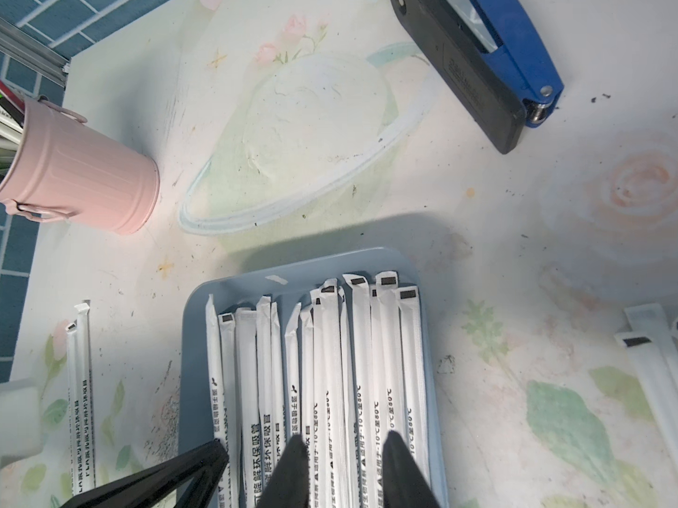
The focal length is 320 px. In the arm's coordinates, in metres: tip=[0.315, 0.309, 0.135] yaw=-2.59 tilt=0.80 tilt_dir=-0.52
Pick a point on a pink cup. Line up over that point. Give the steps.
Pink cup: at (77, 177)
Where the gripper would land: (419, 391)
Offset right in the picture: about -0.289 m
Offset up in the picture: about 0.162 m
Picture right, in the arm's axes = (cos(yaw), sin(yaw)) = (cos(-2.59), sin(-2.59)) = (-0.852, -0.524)
Picture up, in the arm's axes = (-sin(yaw), cos(yaw)) = (0.524, -0.852)
Move = offset right * picture right + offset up * picture up = -0.289 * (-0.852, -0.524) + 0.162 * (0.524, -0.852) = (0.331, 0.013) m
New position = tip + move = (0.315, 0.309) + (0.331, 0.013) = (0.646, 0.322) m
Length of the move = sqrt(0.331^2 + 0.013^2) = 0.331 m
Already lined up (within 0.02 m)? 0.331 >= 0.02, so no
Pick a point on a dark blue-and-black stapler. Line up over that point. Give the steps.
Dark blue-and-black stapler: at (461, 15)
Where the gripper would land: (419, 391)
Offset right in the picture: about 0.043 m
Offset up in the picture: about 0.227 m
Picture right, in the arm's axes = (cos(yaw), sin(yaw)) = (cos(-2.59), sin(-2.59)) = (-0.852, -0.524)
Picture up, in the arm's axes = (-sin(yaw), cos(yaw)) = (0.524, -0.852)
Move = offset right * picture right + offset up * picture up = 0.043 * (-0.852, -0.524) + 0.227 * (0.524, -0.852) = (0.082, -0.216) m
New position = tip + move = (0.315, 0.309) + (0.082, -0.216) = (0.397, 0.093) m
Length of the move = sqrt(0.082^2 + (-0.216)^2) = 0.231 m
Already lined up (within 0.02 m)? 0.231 >= 0.02, so no
